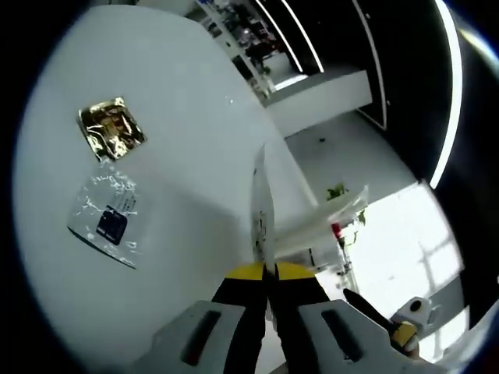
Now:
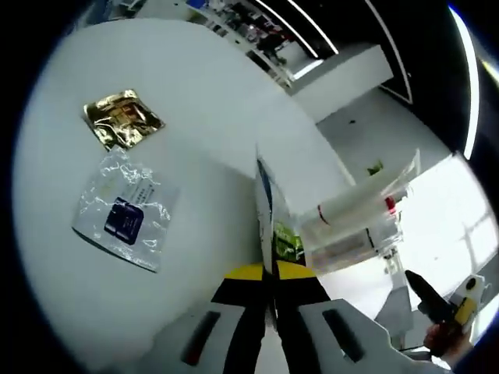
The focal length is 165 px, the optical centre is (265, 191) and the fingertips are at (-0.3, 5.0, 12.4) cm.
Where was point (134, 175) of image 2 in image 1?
[120, 187]
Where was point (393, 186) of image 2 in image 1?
[339, 215]
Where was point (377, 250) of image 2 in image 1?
[319, 268]
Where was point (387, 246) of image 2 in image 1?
[332, 264]
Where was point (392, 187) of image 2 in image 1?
[338, 215]
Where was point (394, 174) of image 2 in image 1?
[343, 203]
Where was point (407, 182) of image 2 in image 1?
[354, 212]
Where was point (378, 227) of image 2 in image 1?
[322, 248]
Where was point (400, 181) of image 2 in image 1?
[346, 211]
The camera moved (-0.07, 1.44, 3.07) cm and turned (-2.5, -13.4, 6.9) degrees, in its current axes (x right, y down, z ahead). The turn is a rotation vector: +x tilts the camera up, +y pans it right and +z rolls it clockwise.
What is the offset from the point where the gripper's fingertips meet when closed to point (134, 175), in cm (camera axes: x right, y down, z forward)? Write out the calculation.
In image 1: (120, 187)
Lens distortion: too large to triangulate
Estimated depth ≈ 8.6 cm
Right of the camera ≈ -8.9 cm
Down from the camera ≈ -1.1 cm
Offset = (right, down, depth) − fingertips = (-8.9, -1.1, 8.6) − (-0.3, 5.0, 12.4) = (-8.6, -6.1, -3.8) cm
Between the fingers? no
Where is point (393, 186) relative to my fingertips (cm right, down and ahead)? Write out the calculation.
In image 1: (339, 215)
Lens distortion: too large to triangulate
Estimated depth ≈ 15.8 cm
Right of the camera ≈ 15.7 cm
Down from the camera ≈ -0.7 cm
Offset = (right, down, depth) − fingertips = (15.7, -0.7, 15.8) − (-0.3, 5.0, 12.4) = (16.0, -5.7, 3.4) cm
Between the fingers? no
